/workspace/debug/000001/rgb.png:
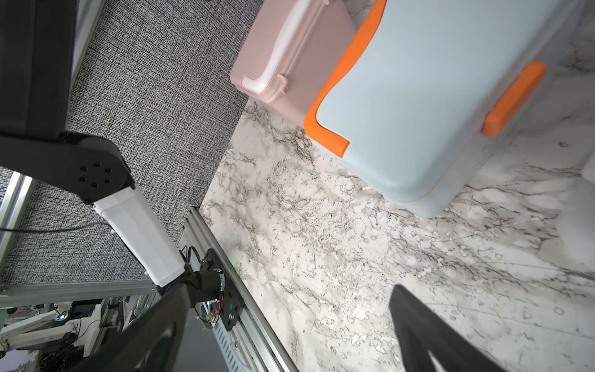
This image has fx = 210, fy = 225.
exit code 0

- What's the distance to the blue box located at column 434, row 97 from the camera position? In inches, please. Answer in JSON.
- {"value_in": 6.8}
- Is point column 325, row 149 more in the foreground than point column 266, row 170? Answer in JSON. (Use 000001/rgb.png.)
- {"value": true}
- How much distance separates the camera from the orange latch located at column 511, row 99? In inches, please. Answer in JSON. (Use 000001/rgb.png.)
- {"value_in": 6.0}
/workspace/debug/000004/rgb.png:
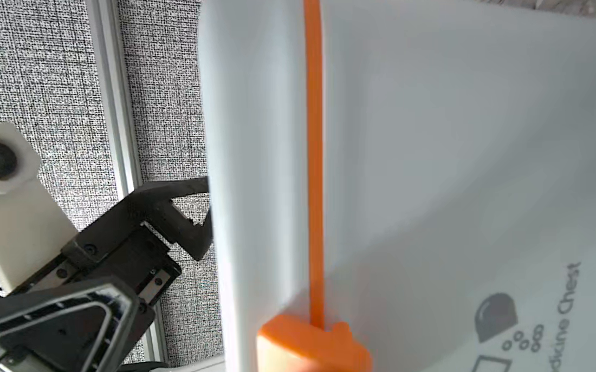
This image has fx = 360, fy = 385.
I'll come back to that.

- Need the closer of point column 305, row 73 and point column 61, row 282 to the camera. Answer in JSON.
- {"value": "point column 305, row 73"}
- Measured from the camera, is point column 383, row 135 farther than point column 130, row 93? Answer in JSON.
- {"value": false}
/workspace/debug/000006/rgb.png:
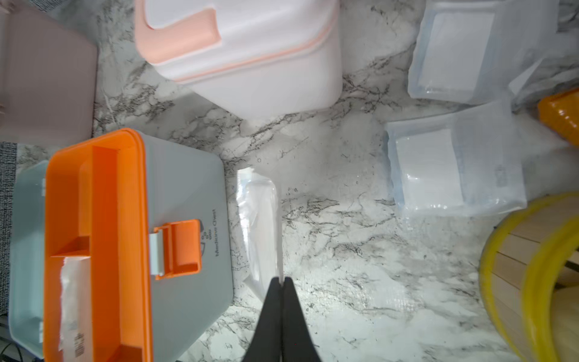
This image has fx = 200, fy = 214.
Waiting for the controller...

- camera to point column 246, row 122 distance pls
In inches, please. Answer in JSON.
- {"value_in": 11.8}
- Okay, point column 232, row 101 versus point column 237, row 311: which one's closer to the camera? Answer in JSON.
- {"value": "point column 232, row 101"}
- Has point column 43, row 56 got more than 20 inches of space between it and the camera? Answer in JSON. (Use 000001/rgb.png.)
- {"value": false}
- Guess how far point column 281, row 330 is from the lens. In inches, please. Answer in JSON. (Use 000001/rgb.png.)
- {"value_in": 15.0}
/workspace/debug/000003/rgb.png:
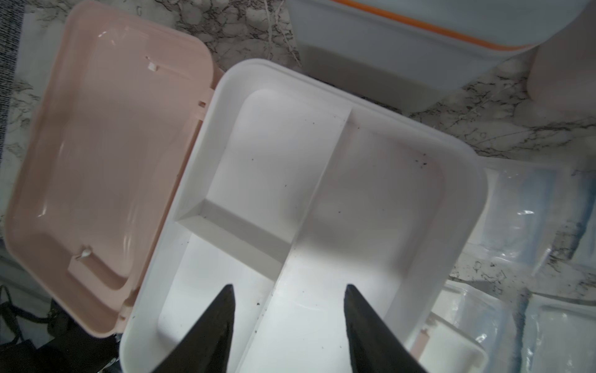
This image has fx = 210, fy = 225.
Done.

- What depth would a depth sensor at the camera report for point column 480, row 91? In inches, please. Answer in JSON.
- {"value_in": 8.7}
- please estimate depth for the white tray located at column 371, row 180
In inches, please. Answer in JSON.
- {"value_in": 5.4}
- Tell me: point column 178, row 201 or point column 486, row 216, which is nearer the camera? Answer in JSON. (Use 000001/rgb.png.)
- {"value": "point column 486, row 216"}
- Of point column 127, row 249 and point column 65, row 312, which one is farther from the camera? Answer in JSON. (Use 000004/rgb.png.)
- {"value": "point column 127, row 249"}
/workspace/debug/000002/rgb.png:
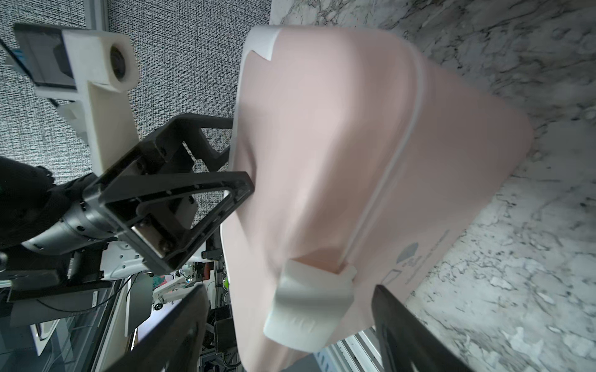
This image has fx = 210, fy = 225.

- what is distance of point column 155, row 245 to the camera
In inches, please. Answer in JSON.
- {"value_in": 5.1}
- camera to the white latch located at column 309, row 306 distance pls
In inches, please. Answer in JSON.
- {"value_in": 3.6}
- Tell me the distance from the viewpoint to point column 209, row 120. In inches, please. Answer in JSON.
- {"value_in": 8.4}
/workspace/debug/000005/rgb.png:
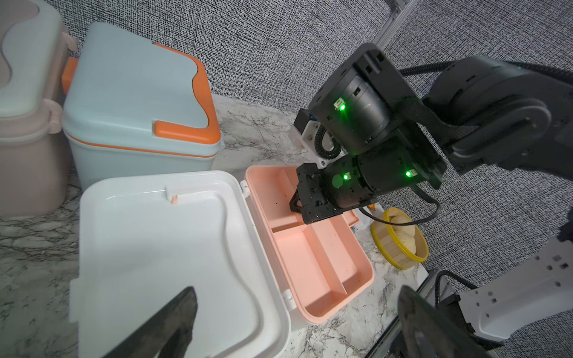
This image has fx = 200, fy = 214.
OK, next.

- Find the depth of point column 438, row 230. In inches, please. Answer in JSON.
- {"value_in": 25.7}
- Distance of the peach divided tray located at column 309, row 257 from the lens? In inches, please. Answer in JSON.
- {"value_in": 12.0}
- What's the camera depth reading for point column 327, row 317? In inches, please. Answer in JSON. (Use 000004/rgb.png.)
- {"value_in": 3.9}
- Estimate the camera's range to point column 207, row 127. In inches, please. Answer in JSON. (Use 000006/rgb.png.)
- {"value_in": 12.8}
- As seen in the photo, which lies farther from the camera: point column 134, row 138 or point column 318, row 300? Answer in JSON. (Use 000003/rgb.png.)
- {"value": "point column 134, row 138"}
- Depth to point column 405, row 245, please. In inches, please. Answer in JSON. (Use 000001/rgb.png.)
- {"value_in": 11.4}
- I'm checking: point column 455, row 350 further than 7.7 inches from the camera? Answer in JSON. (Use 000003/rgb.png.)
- {"value": false}
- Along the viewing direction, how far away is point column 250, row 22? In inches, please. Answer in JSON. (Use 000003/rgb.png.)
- {"value_in": 10.6}
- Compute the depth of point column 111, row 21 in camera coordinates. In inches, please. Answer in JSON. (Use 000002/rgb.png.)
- {"value_in": 19.4}
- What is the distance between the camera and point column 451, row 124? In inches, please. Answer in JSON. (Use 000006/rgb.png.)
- {"value_in": 8.4}
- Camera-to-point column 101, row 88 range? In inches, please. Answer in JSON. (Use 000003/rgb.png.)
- {"value_in": 7.6}
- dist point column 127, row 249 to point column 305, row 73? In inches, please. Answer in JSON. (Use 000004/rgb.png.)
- {"value_in": 9.5}
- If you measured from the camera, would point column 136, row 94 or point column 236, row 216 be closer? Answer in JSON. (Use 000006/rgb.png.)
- {"value": "point column 236, row 216"}
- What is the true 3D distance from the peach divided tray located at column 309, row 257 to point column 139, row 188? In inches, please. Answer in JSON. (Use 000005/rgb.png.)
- {"value_in": 9.4}
